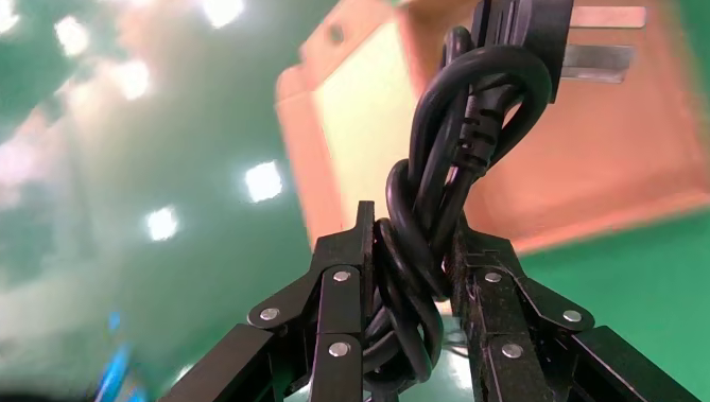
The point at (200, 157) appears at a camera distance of 27.9 in.
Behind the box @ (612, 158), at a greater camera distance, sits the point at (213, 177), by 13.2 in.
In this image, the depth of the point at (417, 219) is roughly 5.6 in.
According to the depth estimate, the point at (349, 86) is 20.7 in from the camera.
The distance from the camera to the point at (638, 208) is 13.8 in.
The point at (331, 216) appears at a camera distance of 21.6 in.
